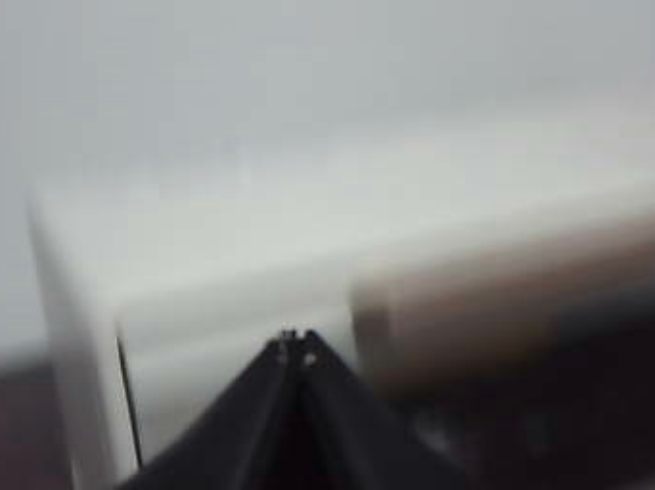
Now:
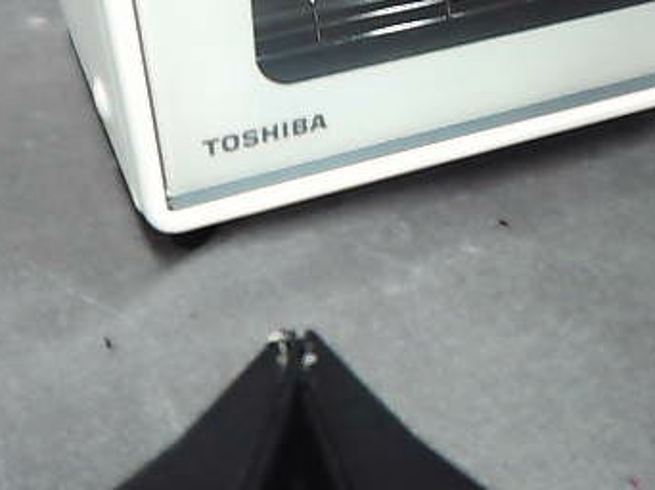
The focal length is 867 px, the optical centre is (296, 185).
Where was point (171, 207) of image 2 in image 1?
out of view
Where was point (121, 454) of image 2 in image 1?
out of view
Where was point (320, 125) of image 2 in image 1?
out of view
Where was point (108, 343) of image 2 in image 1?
out of view
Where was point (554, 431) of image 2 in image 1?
out of view
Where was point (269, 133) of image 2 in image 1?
out of view
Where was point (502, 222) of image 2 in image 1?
out of view
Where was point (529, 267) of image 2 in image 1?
out of view
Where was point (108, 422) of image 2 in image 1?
out of view
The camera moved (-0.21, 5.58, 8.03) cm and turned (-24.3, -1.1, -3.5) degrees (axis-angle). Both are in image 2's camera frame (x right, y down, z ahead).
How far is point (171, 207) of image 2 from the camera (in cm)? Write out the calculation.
In image 1: out of view, so can't triangulate
Depth by eye ≈ 27.5 cm
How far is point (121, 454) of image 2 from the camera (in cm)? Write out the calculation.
In image 1: out of view, so can't triangulate
Depth by eye ≈ 23.9 cm
